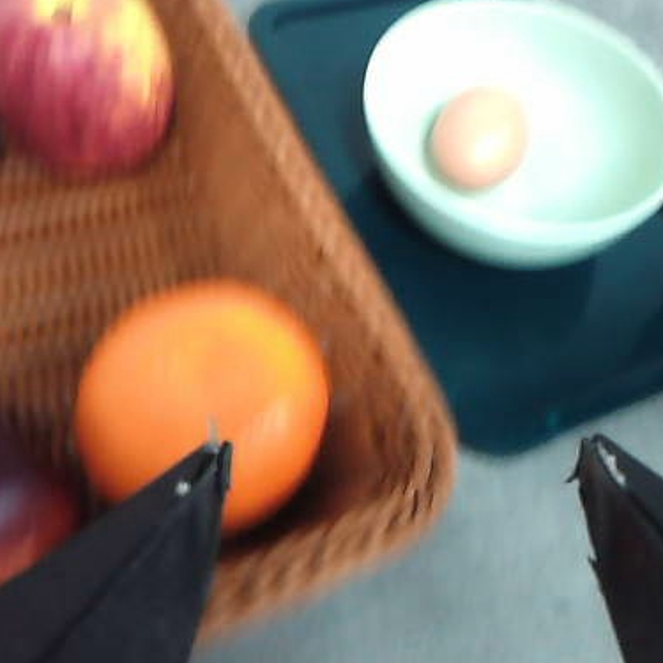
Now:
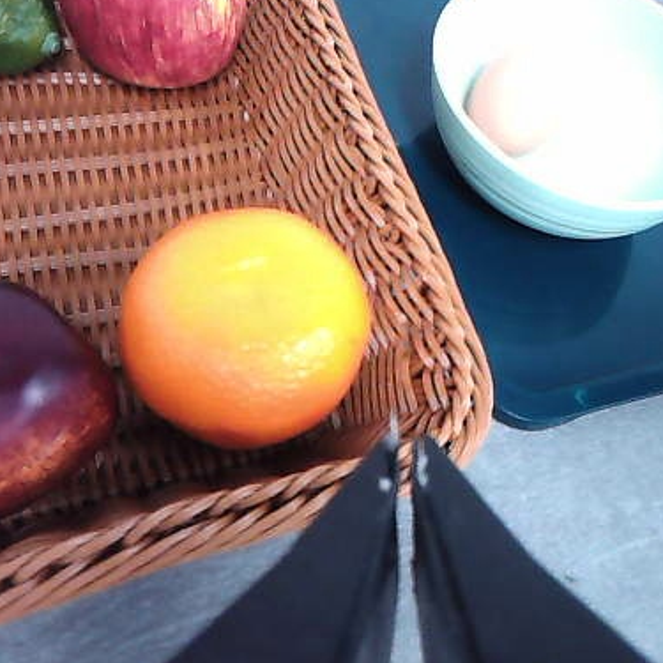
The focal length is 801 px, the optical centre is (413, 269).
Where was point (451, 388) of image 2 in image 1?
[411, 447]
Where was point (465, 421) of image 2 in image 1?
[430, 475]
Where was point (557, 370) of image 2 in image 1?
[528, 398]
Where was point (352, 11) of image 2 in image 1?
[284, 62]
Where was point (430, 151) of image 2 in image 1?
[379, 192]
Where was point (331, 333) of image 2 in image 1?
[283, 412]
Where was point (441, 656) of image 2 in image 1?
on the gripper
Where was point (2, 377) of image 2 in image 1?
out of view
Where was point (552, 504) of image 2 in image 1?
[536, 536]
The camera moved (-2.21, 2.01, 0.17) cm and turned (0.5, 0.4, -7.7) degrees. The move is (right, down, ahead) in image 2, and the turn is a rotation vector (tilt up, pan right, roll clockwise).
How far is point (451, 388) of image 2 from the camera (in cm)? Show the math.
Same point in image 1: (411, 447)
Lens distortion: small
Without the rotation = (411, 447) rotated by (-0.5, -0.4, 7.7) degrees = (381, 452)
Disparity in x = 381 - 451 = -70 px
Pixels from centre = 381 - 413 = -32 px
Depth = (focal length * move right - pixels from centre * move ahead) / disparity = (801 * (-2.21) - (-32) * 0.17) / (-70) = (-1770.21 - (-5.44)) / (-70) = -1764.77 / (-70) = 25.2 cm
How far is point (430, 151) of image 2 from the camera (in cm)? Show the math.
Same point in image 1: (379, 192)
Lens distortion: small
Without the rotation = (379, 192) rotated by (-0.5, -0.4, 7.7) degrees = (384, 195)
Disparity in x = 384 - 430 = -46 px
Pixels from centre = 384 - 413 = -29 px
Depth = (focal length * move right - pixels from centre * move ahead) / disparity = (801 * (-2.21) - (-29) * 0.17) / (-46) = (-1770.21 - (-4.93)) / (-46) = -1765.28 / (-46) = 38.4 cm
